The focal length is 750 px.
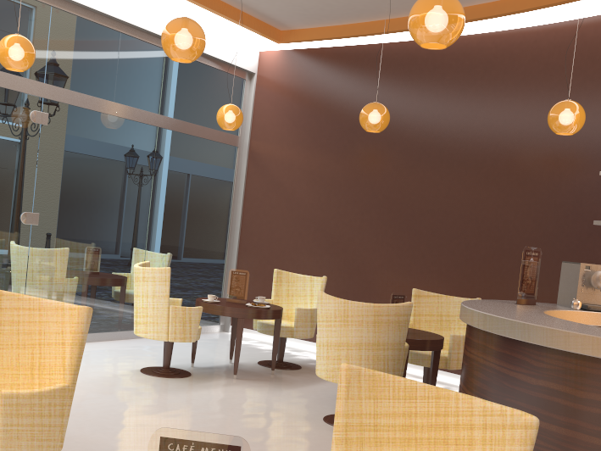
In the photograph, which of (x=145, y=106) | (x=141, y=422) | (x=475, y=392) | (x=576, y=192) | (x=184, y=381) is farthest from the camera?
(x=145, y=106)

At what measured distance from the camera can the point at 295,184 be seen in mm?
9705

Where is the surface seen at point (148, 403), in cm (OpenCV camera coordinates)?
(-118, 138, 574)

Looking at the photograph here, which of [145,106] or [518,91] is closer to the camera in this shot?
[518,91]

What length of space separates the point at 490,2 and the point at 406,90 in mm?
1400

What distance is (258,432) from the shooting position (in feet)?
17.2

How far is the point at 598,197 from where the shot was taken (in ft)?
23.5

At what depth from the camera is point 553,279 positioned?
293 inches

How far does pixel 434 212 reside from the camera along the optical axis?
28.0 feet

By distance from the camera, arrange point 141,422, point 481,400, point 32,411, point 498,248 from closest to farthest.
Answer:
point 481,400
point 32,411
point 141,422
point 498,248

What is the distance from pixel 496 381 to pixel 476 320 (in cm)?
37

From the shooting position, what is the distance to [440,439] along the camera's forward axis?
2.37 m

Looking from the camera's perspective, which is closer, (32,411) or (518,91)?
(32,411)

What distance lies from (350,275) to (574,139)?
3.02 metres

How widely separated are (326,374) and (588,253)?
3057mm

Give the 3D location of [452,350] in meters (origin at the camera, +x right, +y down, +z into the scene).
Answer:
(1.37, 1.13, 6.83)

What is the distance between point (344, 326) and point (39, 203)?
12.0 feet

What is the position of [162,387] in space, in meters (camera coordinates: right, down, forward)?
(-1.18, 1.39, 6.32)

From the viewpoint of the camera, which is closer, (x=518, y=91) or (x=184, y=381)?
(x=184, y=381)

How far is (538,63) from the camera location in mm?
7833

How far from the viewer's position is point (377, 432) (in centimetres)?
245

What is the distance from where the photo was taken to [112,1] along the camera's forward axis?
313 inches

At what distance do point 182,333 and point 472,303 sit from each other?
9.34 ft
